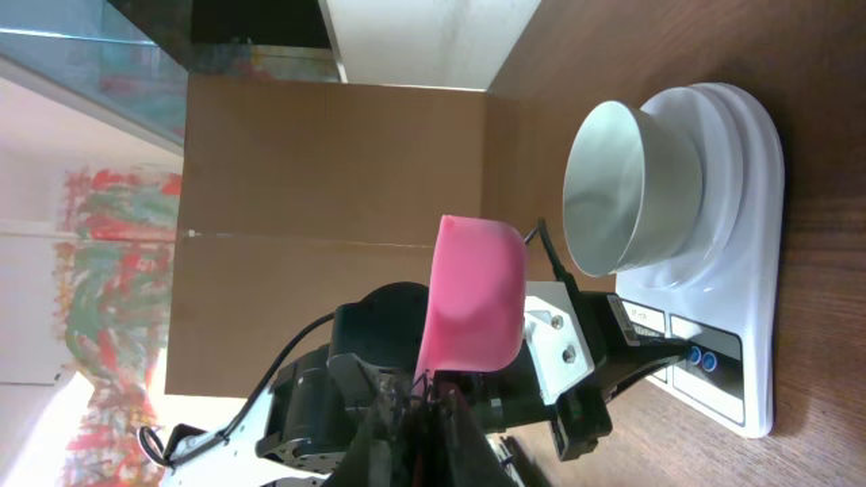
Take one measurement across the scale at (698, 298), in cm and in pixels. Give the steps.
Actual span ≈ 21.5 cm
Edges: (692, 406), (706, 84)
Span in pixels = √((706 - 692)² + (406 - 84)²) = 322 px
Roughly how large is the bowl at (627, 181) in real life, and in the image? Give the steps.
Actual span ≈ 9.8 cm
Edges: (632, 108), (632, 268)
Span in pixels = 268 - 108 = 160 px
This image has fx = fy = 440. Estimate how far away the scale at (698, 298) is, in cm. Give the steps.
Depth = focal length · actual span / span in pixels = 440 · 21.5 / 322 = 29.4 cm
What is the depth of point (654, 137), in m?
0.259
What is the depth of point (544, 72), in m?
0.690
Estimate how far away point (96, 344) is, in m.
2.515
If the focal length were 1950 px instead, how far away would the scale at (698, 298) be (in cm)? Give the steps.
Depth = focal length · actual span / span in pixels = 1950 · 21.5 / 322 = 130.2 cm
